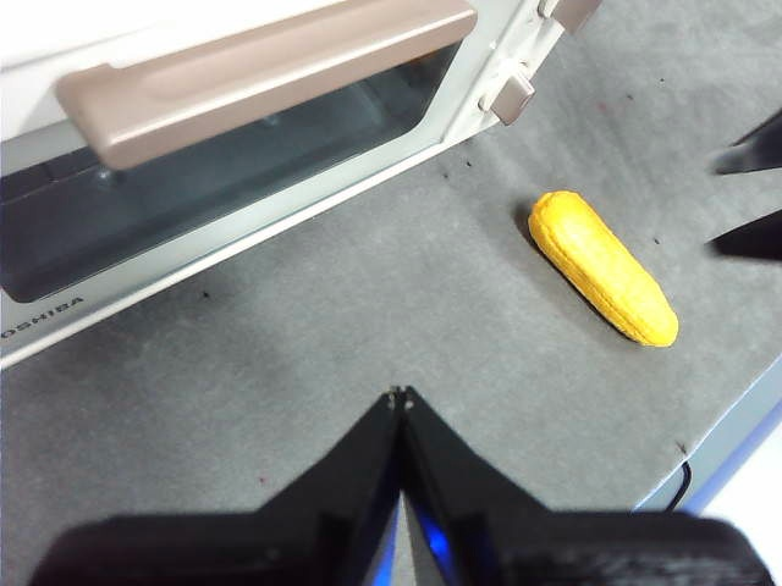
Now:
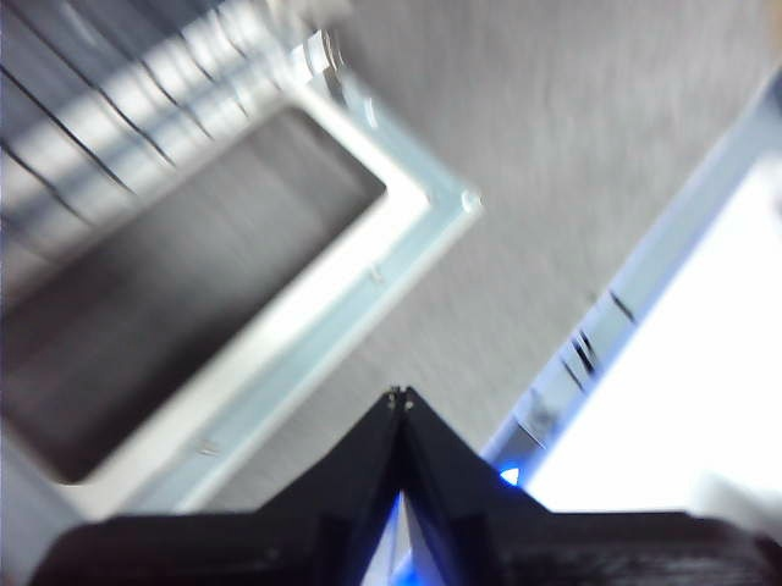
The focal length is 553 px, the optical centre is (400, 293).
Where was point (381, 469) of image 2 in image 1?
on the gripper
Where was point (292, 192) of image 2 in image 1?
[410, 287]
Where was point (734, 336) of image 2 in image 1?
out of view
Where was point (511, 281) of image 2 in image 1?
[605, 415]
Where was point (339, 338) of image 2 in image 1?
hidden
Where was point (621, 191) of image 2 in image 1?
[721, 344]
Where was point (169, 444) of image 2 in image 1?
hidden
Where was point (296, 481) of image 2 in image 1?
on the gripper
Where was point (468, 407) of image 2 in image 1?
hidden
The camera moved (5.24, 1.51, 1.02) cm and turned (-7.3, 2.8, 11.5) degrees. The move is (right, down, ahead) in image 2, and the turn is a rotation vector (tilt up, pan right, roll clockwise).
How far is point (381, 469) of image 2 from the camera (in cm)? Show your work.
Match in image 1: it moves with the camera, so can't triangulate
Depth ≈ 9.4 cm
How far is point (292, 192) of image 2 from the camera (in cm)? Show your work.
Match in image 1: (410, 287)
Lens distortion: small
Without the rotation = (410, 287) rotated by (7.3, -2.8, -11.5) degrees = (375, 217)
Parallax in x = 375 - 292 = 83 px
Pixels from centre = 375 - 400 = -25 px
Depth = (focal length * move right - pixels from centre * move ahead) / parallax = (553 * 5.24 - (-25) * 1.02) / 83 = (2897.72 - (-25.5)) / 83 = 2923.22 / 83 = 35.2 cm
